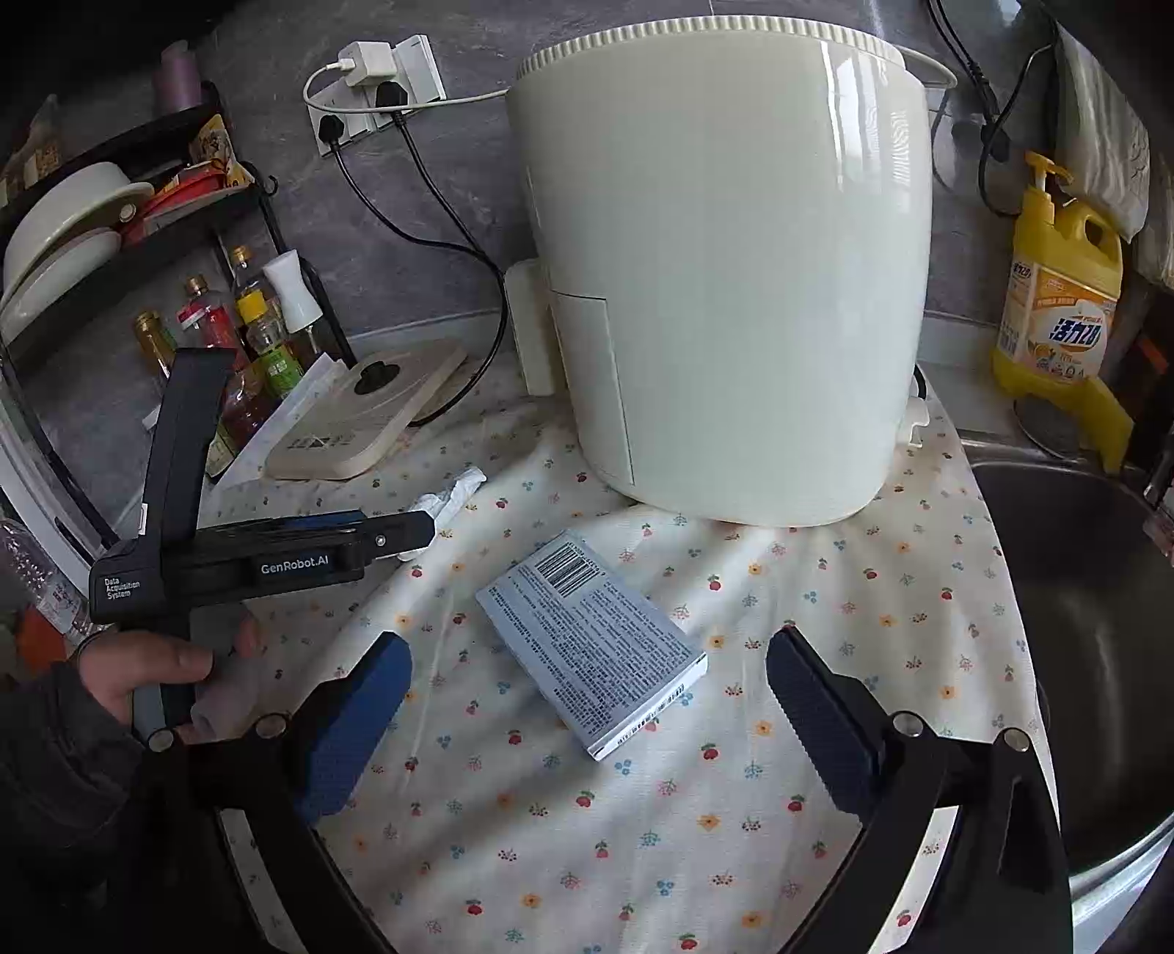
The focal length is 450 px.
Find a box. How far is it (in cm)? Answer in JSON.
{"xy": [595, 646], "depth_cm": 18.9}
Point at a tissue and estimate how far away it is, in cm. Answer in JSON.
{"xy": [448, 496], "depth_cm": 26.2}
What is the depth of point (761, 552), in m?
0.23
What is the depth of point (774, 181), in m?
0.12
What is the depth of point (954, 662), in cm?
14.3
